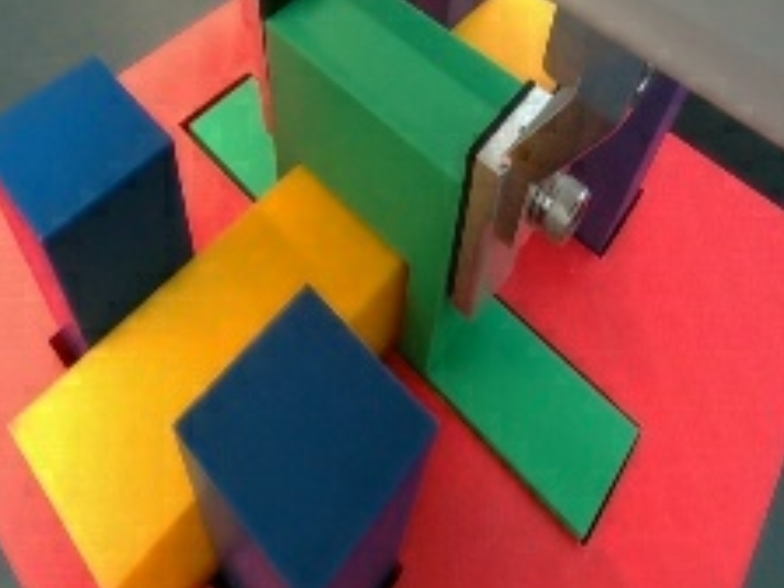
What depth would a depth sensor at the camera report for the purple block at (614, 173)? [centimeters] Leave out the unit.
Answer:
16.2
